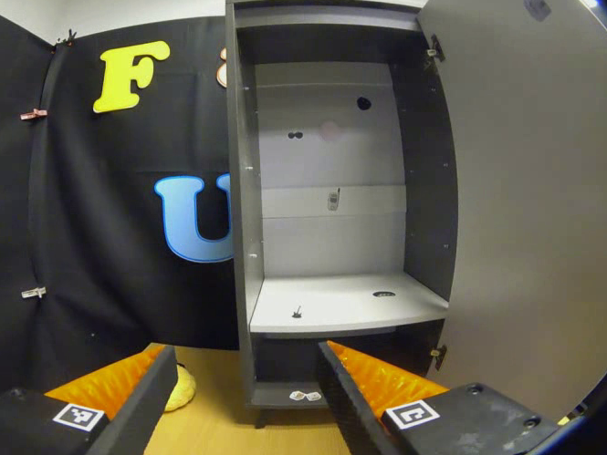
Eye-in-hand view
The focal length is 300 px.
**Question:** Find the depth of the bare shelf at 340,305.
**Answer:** Somewhere near 51.8 cm.

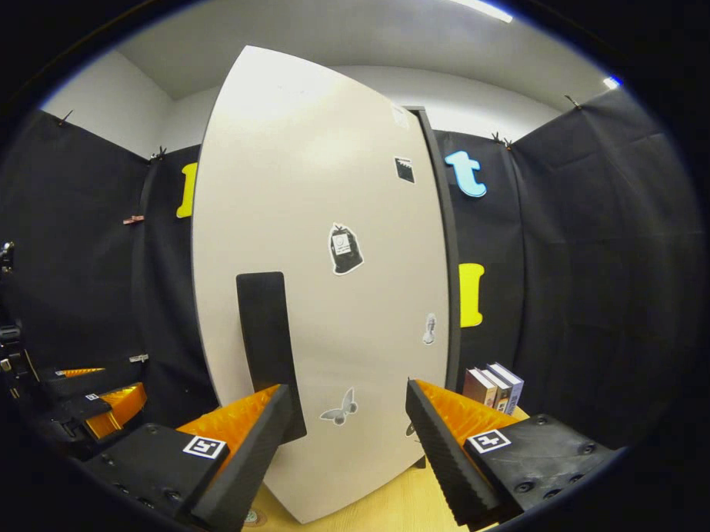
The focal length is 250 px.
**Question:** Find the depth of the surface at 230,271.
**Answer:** Somewhere near 14.9 cm.

